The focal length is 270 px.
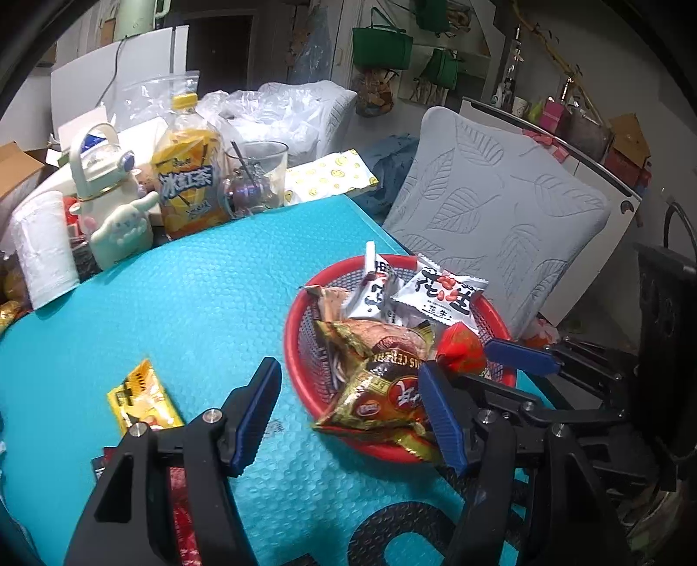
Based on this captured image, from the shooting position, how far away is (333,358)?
0.171 meters

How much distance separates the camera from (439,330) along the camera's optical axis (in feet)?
0.644

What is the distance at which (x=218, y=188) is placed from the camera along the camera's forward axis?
11.44 inches

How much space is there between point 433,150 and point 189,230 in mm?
505

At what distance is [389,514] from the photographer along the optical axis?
0.135 m

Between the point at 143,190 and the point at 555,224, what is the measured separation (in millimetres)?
652

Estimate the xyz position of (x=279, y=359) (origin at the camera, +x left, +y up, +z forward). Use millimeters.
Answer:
(59, -65, 216)

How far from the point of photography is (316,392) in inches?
5.86

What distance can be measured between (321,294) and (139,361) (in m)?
0.181

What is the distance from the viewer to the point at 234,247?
0.290 metres

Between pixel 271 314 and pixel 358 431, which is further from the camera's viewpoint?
pixel 271 314

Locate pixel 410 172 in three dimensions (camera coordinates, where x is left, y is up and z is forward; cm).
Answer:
(-14.4, 25.6, 57.2)

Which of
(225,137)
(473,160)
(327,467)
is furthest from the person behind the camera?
(473,160)

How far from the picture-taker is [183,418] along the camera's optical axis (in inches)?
6.35

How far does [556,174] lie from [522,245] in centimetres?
17.5

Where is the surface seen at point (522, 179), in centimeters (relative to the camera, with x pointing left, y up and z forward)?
(-34.9, 21.2, 42.9)

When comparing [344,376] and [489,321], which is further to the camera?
[489,321]

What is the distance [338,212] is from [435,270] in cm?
19.4

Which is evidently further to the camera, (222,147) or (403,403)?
(222,147)

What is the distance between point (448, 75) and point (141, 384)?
2.651 metres

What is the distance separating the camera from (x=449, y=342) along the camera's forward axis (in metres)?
0.153

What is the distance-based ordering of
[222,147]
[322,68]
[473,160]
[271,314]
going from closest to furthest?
[271,314] < [222,147] < [473,160] < [322,68]

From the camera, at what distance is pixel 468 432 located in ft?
0.219
